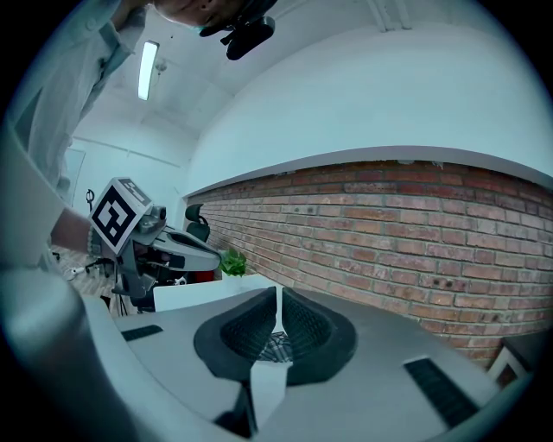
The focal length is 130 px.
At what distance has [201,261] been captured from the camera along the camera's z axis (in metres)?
0.171

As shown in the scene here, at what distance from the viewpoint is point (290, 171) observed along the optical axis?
851 millimetres

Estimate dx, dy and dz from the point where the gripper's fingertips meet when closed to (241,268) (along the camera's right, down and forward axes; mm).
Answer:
(-160, 167, 475)

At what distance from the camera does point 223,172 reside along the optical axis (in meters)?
1.241

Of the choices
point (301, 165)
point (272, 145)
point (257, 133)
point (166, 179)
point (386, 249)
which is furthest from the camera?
point (166, 179)

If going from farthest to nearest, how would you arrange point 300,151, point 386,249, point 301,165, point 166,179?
1. point 166,179
2. point 301,165
3. point 300,151
4. point 386,249

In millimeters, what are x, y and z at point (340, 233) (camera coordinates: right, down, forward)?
(297, 58, 580)

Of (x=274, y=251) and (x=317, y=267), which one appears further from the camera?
(x=274, y=251)

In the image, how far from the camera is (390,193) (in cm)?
45.8

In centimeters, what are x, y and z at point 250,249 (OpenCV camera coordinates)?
(-21.5, 23.0, 101.5)

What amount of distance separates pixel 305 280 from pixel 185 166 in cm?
387.7

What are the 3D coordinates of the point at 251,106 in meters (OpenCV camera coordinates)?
(-0.274, -1.251, 1.139)

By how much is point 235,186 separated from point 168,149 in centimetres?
303.9

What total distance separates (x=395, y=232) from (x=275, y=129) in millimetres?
926

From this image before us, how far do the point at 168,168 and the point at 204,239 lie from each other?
9.859 feet

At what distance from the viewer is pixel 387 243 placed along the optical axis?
0.439m

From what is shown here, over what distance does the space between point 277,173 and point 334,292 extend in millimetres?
830

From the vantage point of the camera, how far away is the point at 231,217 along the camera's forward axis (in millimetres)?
1310

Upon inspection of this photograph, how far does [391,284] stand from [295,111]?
1.061 metres

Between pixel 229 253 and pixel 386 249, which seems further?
pixel 229 253

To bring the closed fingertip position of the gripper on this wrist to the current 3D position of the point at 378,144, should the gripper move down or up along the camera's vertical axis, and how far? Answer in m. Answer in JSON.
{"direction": "up", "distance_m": 0.353}

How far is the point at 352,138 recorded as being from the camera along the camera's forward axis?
1.510 ft

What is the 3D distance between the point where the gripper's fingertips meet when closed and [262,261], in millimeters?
836

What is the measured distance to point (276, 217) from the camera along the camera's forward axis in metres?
0.868

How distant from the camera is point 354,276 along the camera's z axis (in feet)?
1.641

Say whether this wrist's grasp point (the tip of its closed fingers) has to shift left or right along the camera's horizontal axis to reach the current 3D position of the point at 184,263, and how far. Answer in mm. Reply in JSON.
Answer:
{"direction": "left", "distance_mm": 122}

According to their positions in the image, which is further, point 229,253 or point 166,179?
point 166,179
